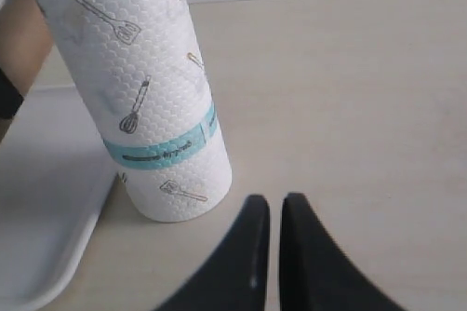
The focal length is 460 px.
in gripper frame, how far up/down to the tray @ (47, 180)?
down by 12.6 centimeters
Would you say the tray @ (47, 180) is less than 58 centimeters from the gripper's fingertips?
yep
